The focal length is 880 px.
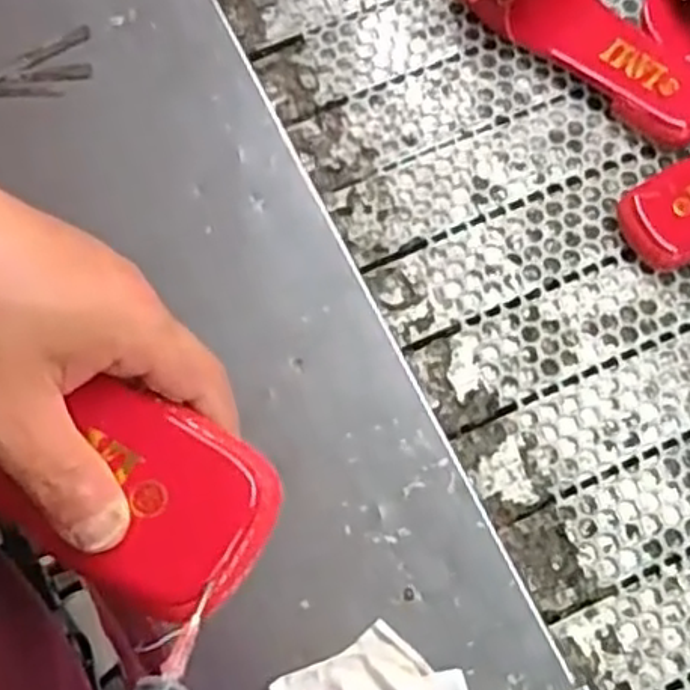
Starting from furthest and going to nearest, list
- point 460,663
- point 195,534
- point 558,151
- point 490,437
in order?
1. point 558,151
2. point 490,437
3. point 460,663
4. point 195,534

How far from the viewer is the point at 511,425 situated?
0.57m

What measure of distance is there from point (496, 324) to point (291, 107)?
0.23m

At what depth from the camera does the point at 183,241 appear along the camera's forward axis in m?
0.60

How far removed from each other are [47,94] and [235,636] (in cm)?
39.6

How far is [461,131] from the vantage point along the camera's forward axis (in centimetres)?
65.0

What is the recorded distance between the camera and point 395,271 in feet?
2.02

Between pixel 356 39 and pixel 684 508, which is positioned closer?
pixel 684 508

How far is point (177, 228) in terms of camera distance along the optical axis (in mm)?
604

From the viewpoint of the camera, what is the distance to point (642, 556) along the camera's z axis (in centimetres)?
53.3

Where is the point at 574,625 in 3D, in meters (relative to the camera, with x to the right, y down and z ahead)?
(0.142, 0.174, 0.527)

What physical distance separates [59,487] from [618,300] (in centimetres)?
42.7

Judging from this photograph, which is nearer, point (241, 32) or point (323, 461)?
point (323, 461)

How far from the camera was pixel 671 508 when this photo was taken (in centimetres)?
54.2

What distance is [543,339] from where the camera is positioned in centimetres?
58.8

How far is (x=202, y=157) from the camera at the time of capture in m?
0.62

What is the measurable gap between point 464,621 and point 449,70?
0.40 meters

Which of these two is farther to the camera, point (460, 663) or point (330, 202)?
point (330, 202)

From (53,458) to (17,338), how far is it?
39 millimetres

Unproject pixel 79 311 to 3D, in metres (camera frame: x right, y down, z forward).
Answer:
(-0.078, -0.010, 0.272)

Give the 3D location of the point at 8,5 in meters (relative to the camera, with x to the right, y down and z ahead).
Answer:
(-0.245, -0.249, 0.689)

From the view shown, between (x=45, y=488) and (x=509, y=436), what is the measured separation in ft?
1.16

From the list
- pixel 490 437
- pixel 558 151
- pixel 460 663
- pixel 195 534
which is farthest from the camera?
pixel 558 151
